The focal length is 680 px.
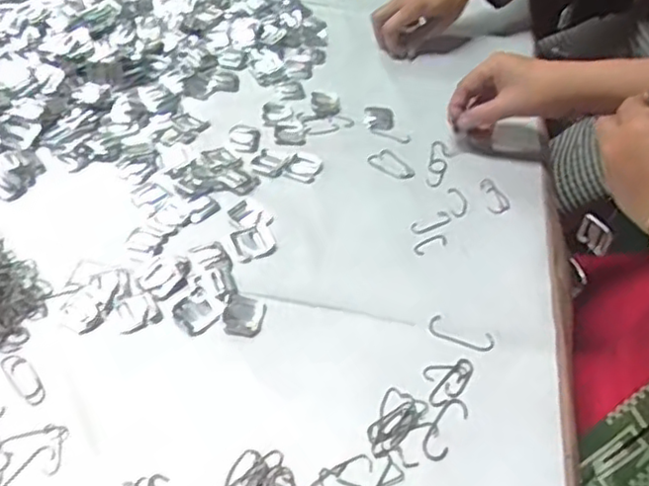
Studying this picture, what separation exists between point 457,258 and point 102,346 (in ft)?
0.98

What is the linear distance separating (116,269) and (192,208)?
0.09m

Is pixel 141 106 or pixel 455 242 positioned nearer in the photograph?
pixel 455 242

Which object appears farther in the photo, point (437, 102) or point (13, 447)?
point (437, 102)

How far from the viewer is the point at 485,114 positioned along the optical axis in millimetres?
679

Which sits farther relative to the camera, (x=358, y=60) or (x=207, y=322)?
(x=358, y=60)

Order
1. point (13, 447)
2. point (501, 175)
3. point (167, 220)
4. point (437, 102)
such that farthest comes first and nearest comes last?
point (437, 102), point (501, 175), point (167, 220), point (13, 447)

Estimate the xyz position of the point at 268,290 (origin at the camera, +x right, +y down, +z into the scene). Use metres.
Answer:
(-0.046, 0.039, 0.558)

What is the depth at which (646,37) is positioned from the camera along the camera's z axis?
0.93 metres

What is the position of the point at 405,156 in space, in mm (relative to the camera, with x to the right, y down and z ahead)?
(82, -88, 688)

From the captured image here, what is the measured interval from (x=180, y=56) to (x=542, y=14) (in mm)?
639

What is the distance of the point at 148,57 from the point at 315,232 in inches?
12.56

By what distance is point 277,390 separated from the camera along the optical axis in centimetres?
49.0

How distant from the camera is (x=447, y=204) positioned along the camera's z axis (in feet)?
2.09

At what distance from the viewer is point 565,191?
0.65m

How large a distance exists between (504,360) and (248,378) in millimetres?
194

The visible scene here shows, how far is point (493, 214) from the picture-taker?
0.63m

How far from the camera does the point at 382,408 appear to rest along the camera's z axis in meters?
0.48

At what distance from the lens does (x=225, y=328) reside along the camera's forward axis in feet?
1.72

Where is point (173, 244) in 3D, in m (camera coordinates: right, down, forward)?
(-0.128, 0.001, 0.584)

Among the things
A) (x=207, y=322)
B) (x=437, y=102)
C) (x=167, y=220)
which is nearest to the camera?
(x=207, y=322)

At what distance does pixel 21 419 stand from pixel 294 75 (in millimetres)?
473

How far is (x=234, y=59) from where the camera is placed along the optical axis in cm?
79.1
